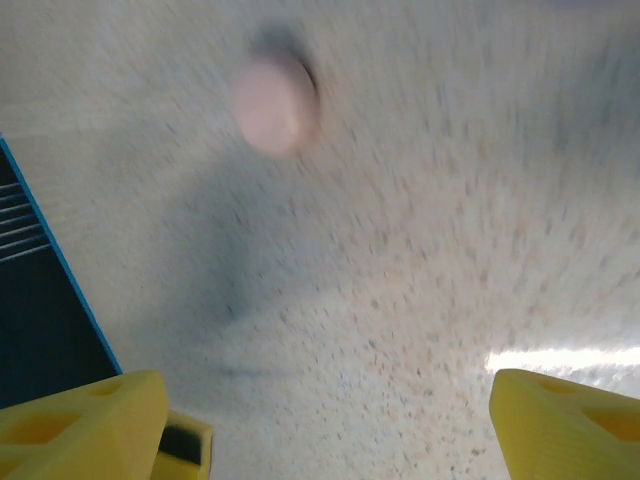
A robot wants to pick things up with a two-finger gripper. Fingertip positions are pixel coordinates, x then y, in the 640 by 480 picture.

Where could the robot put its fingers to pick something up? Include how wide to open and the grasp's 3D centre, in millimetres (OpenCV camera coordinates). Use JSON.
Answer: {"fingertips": [[272, 30], [293, 173]], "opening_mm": 68, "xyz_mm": [-19, -69, 195]}

